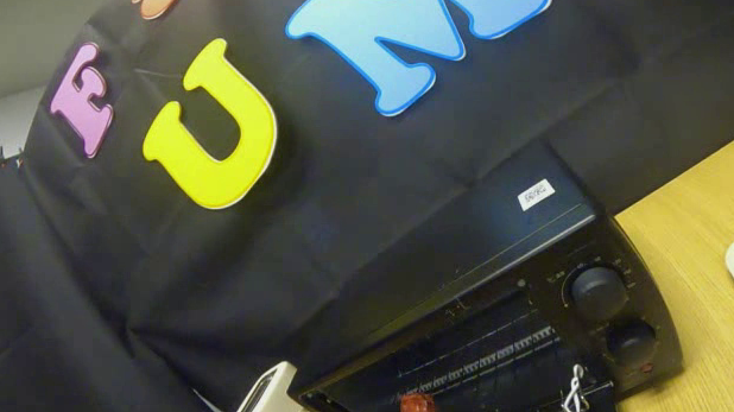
How far off is point (x=216, y=211) from whoever took this picture?
Maybe 70.9 centimetres.

If you measured from the camera, would point (x=254, y=170) or point (x=413, y=36) be closer?
Point (x=413, y=36).

Which is farther from the spot the photo was taken from, point (x=713, y=116) or point (x=551, y=410)?
Point (x=713, y=116) sits farther back.

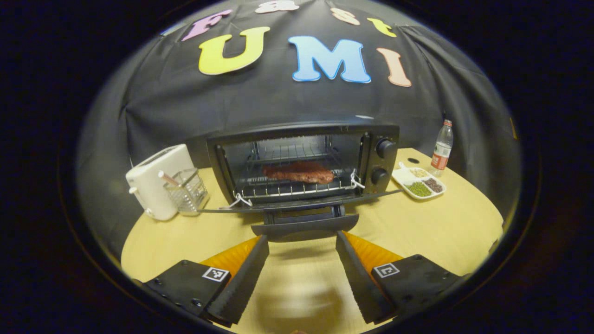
How far off is point (x=224, y=248) from whoever took this picture?
Maybe 22.2 centimetres.

If you measured from the camera, would point (x=192, y=189) or point (x=323, y=96) be closer?
Point (x=192, y=189).

Which is farther from the spot the photo was taken from, point (x=233, y=228) or point (x=330, y=273)?
Point (x=233, y=228) sits farther back.

